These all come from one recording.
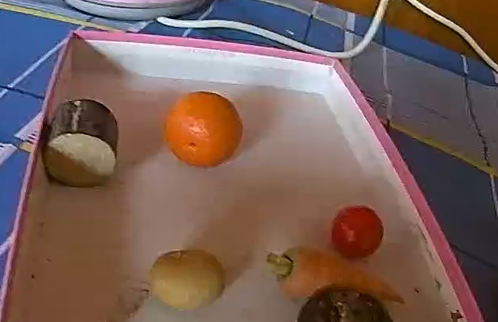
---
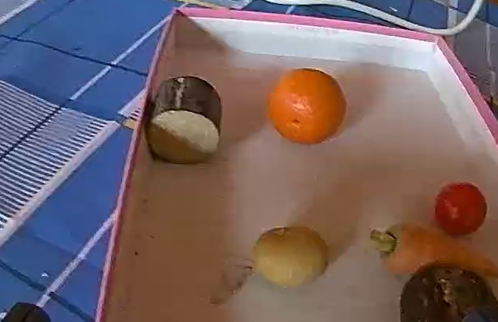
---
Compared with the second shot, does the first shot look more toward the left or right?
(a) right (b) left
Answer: (a)
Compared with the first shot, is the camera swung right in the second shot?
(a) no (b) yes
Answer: (a)
